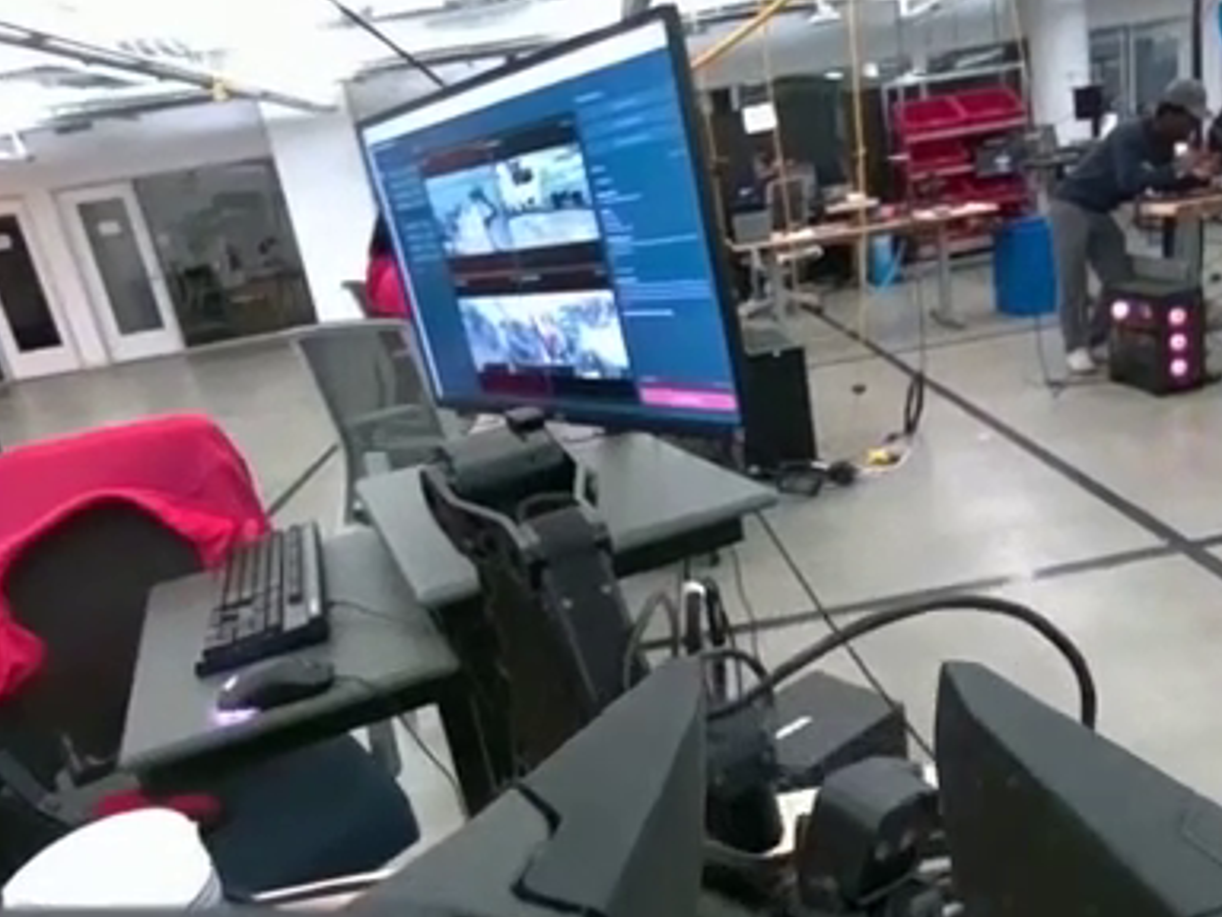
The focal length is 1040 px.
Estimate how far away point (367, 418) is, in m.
2.770
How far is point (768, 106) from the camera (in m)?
5.577
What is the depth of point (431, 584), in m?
1.168
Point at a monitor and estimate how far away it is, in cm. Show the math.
Position in the image: (536, 170)
Endpoints: (515, 66), (616, 424)
Span in pixels = sqrt((616 - 515)^2 + (424 - 66)^2) = 372 px
Real span ≈ 40.9 cm
Depth = focal length * real span / span in pixels = 1040 * 40.9 / 372 = 114.3 cm
